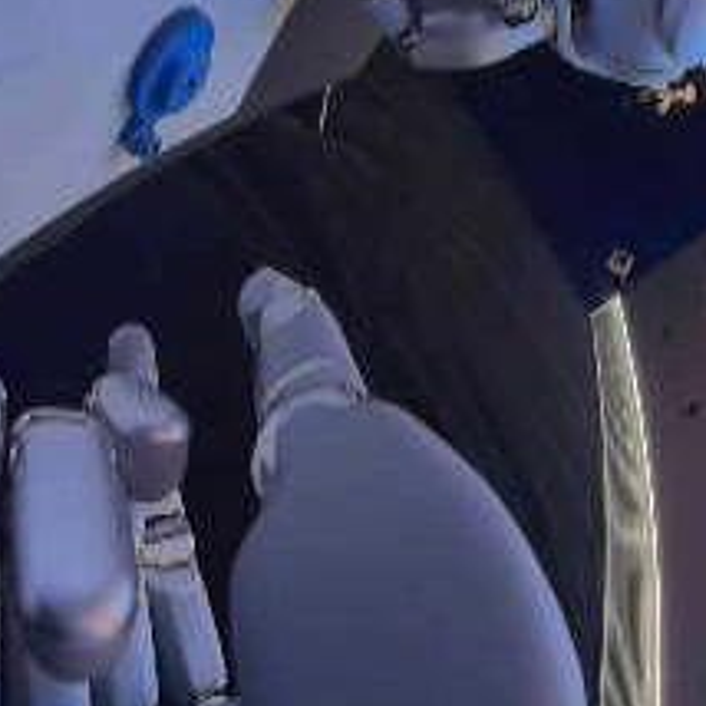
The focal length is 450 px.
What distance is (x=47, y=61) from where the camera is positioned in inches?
5.65

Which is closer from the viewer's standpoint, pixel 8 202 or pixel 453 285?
pixel 8 202

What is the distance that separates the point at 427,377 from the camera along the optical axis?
1195mm

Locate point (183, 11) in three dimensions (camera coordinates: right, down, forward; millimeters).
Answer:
(-80, -151, 207)

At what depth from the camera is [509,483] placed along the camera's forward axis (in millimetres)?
1364

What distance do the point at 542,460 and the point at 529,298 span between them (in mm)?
675

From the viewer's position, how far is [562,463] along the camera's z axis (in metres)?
1.782

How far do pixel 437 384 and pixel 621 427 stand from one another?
174.0cm

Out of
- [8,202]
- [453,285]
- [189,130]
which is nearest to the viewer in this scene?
[8,202]

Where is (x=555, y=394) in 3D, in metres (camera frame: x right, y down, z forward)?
(0.912, 0.119, 1.946)

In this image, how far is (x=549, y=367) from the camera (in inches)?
77.94

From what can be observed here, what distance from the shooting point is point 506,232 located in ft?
6.929

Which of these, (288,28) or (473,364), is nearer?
(288,28)

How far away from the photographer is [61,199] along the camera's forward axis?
0.221m

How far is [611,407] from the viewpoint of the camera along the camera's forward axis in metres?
2.482

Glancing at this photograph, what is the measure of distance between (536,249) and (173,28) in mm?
2512

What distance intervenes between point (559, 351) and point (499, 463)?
40.76 inches

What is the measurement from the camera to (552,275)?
2531mm

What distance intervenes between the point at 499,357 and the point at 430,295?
395mm

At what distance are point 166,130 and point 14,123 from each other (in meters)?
0.147

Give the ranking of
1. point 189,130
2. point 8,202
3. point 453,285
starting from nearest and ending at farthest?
point 8,202 → point 189,130 → point 453,285

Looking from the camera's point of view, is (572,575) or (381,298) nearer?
(381,298)

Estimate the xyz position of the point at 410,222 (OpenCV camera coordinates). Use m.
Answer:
(0.187, -0.326, 1.415)
